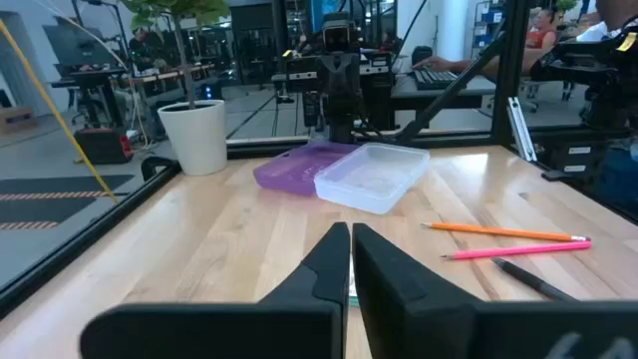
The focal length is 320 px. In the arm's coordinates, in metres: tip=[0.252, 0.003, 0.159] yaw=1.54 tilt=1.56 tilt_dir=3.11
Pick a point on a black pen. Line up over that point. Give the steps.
Black pen: at (510, 268)
Spot straight below the gripper: below the image
Offset right in the image ≈ 0.177 m
Offset up in the image ≈ 0.190 m
Image right, in the arm's axes = (cos(yaw), sin(yaw)) = (cos(1.54), sin(1.54)) = (0.031, 1.000)
Image up, in the arm's axes = (-sin(yaw), cos(yaw)) = (-1.000, 0.031)
Move = offset right × image right + offset up × image up = 0.177 × (0.031, 1.000) + 0.190 × (-1.000, 0.031) = (-0.185, 0.183) m
Target = tip + move = (0.252, 0.003) + (-0.185, 0.183) = (0.067, 0.186) m
Length of the move = √((-0.185)² + 0.183²) = 0.260 m
Lined up before moving (within 0.02 m)? 0.260 ≥ 0.02, so no
